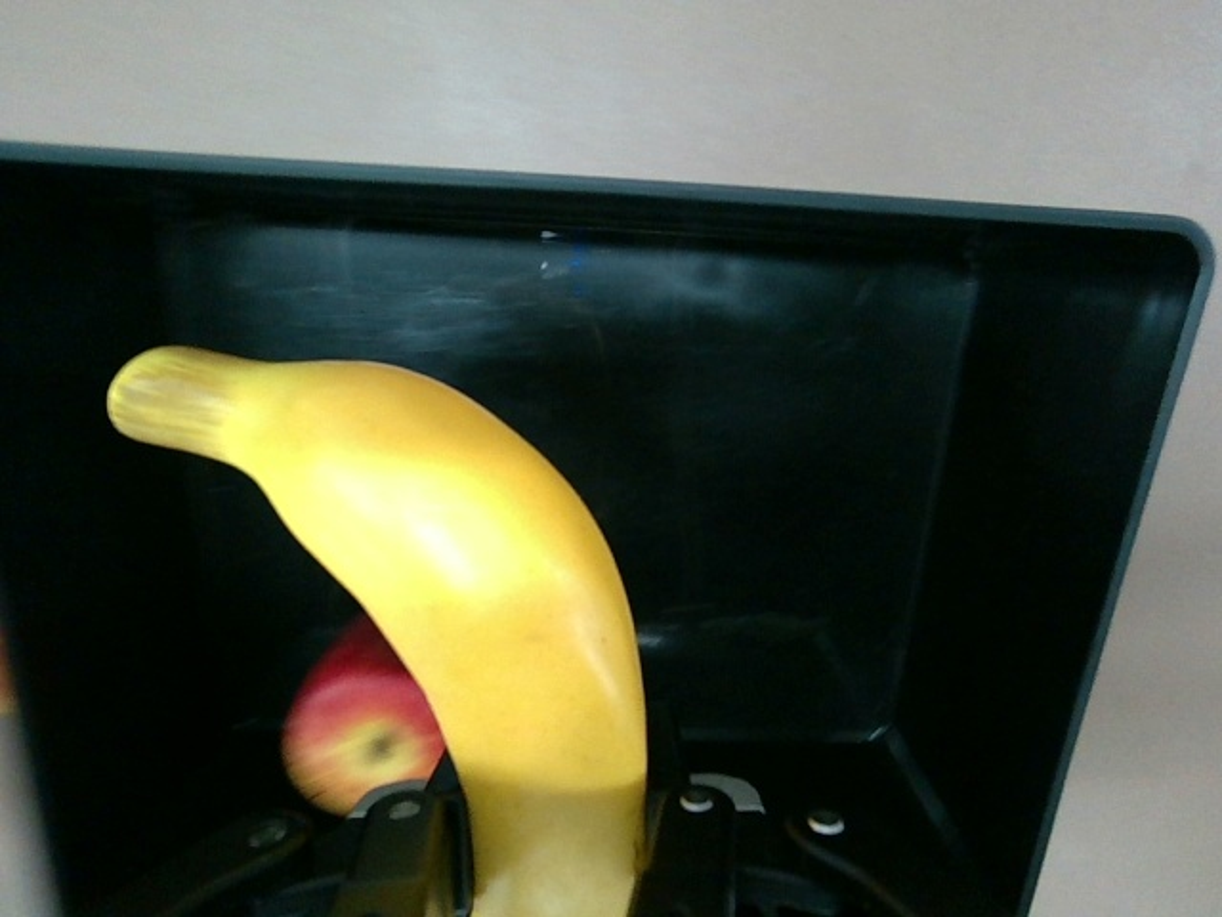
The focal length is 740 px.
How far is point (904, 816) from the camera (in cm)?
30.0
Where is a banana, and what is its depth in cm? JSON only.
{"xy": [478, 612], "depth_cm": 11.4}
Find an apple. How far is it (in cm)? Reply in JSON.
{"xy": [354, 736], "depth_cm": 25.6}
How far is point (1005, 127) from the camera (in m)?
0.264
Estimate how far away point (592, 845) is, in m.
0.124
